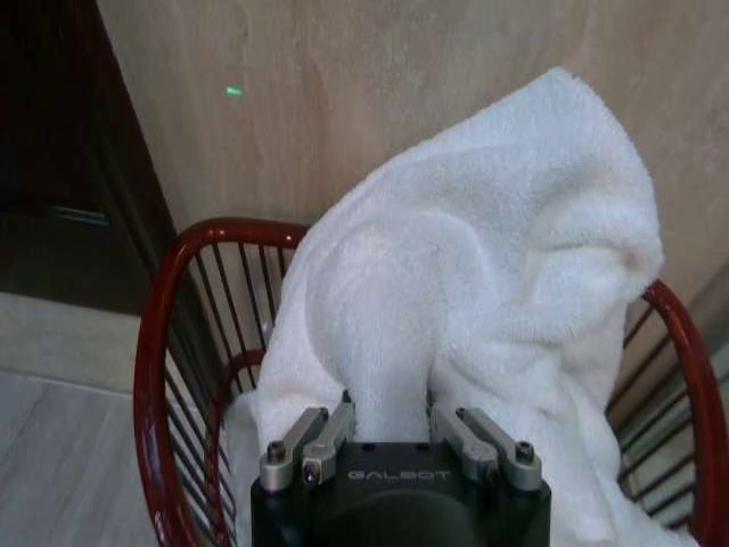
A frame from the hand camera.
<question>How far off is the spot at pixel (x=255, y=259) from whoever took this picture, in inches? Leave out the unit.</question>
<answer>13.3</answer>
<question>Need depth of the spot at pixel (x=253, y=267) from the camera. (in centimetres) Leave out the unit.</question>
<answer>34.3</answer>
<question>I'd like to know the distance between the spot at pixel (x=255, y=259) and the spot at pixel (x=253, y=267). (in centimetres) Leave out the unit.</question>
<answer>0.9</answer>
